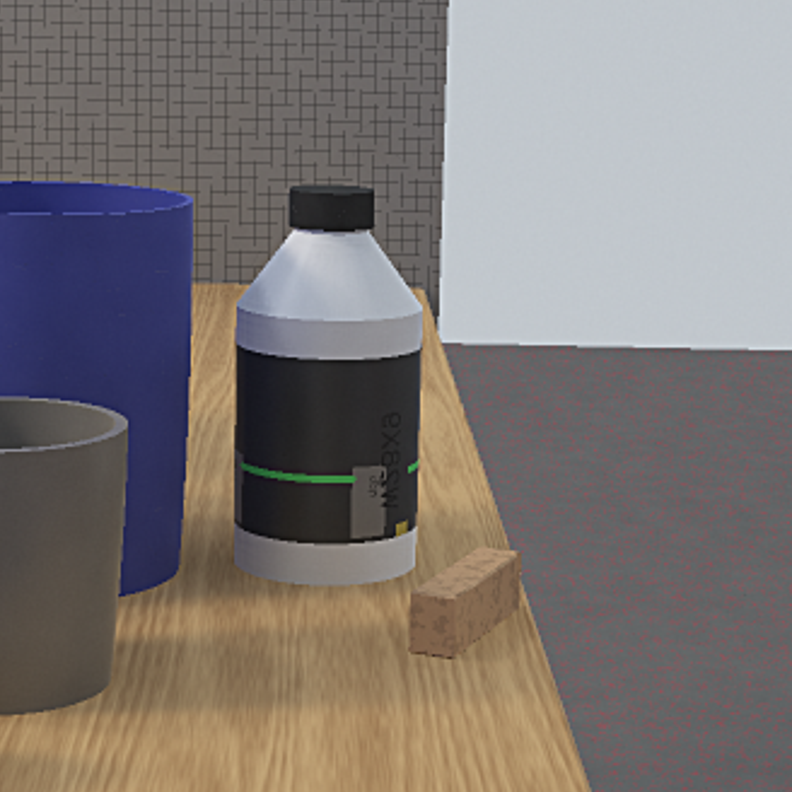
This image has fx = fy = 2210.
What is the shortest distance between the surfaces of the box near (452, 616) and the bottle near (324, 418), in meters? around 0.041 meters
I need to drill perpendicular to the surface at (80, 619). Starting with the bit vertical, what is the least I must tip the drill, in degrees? around 85°
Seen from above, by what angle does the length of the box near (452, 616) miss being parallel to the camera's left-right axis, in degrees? around 67°
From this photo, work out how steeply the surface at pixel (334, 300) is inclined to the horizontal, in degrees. around 53°
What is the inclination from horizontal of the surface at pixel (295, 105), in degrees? around 90°
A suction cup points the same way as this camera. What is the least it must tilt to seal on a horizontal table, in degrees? around 79°
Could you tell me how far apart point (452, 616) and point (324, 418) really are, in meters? around 0.102 meters
